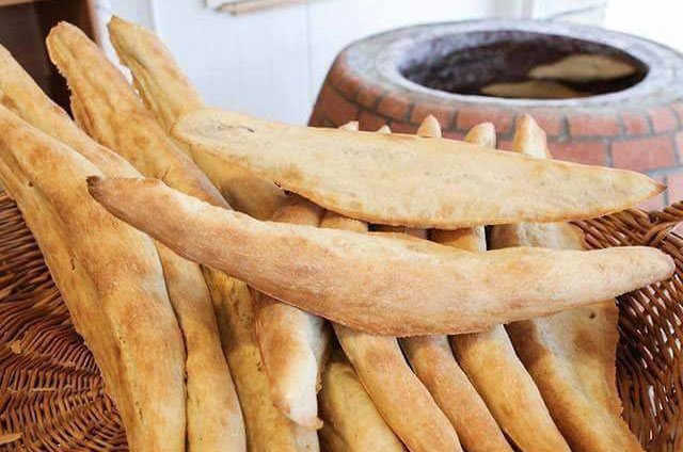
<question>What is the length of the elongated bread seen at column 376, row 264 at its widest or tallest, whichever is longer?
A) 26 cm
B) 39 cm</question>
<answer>B)</answer>
